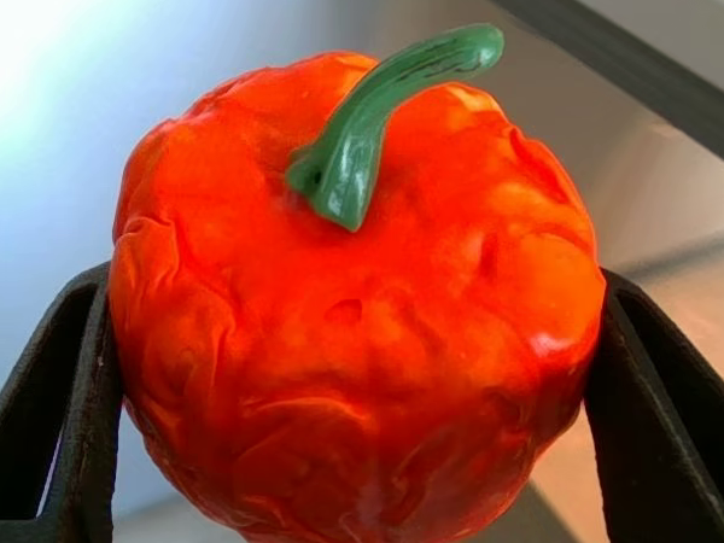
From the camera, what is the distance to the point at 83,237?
0.68m

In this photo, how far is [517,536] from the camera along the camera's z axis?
112.1 cm

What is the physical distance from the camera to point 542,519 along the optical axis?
1.15 metres

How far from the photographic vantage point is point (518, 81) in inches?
38.30
